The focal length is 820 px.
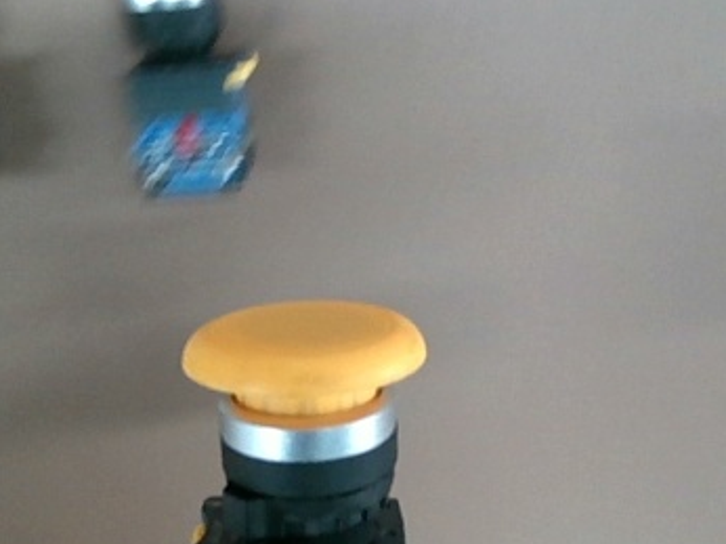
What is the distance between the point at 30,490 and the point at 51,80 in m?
0.17

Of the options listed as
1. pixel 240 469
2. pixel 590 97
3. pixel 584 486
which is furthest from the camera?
pixel 584 486

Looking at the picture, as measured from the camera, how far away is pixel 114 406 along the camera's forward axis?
0.32 meters

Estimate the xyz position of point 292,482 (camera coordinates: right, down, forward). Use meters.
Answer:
(-0.011, 0.033, 0.124)

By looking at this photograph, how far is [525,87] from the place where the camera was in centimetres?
28.8

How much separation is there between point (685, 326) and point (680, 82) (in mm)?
97

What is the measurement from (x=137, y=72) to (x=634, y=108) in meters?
0.17

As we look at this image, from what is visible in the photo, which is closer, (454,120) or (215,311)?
(454,120)

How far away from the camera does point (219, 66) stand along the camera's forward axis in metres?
0.26

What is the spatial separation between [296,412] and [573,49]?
20.5 cm

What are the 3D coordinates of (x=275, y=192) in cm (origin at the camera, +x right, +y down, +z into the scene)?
(-3.1, -2.9, 29.7)

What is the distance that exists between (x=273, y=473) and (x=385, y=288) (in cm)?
19.1

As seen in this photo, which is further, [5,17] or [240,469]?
[5,17]

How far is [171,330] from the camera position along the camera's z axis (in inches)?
12.36

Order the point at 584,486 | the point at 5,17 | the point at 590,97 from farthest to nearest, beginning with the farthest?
the point at 584,486, the point at 590,97, the point at 5,17

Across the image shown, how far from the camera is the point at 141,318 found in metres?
0.31

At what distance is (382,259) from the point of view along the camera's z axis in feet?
1.01

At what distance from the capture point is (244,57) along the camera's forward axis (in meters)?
0.27

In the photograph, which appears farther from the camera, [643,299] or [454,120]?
[643,299]

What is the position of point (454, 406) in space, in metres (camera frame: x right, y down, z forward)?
(0.038, 0.056, 0.333)

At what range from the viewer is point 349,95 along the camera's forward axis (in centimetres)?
28.6

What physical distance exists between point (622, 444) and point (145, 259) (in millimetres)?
212

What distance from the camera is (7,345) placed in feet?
1.02
